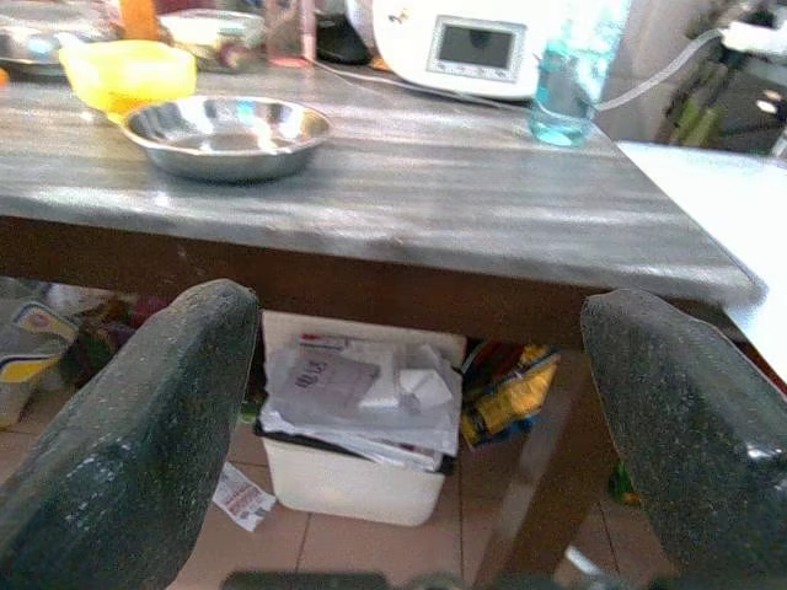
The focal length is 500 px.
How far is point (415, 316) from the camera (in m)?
0.352
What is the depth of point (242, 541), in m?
0.846
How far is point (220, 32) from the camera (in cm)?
62.8
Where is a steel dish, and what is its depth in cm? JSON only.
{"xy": [203, 138], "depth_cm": 41.2}
